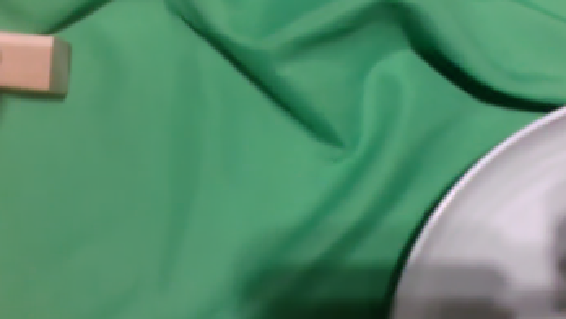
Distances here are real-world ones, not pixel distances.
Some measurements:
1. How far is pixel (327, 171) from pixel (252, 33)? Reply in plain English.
About 58 mm, straight-line.
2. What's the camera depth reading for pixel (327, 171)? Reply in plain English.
About 271 mm.
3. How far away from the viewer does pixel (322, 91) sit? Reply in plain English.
Pixel (322, 91) sits about 262 mm away.
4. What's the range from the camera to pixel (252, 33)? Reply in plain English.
Pixel (252, 33) sits about 251 mm away.
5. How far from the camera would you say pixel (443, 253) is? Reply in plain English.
Roughly 257 mm from the viewpoint.
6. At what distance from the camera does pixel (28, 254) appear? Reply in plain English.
Roughly 275 mm.
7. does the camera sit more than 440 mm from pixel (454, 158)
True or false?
False
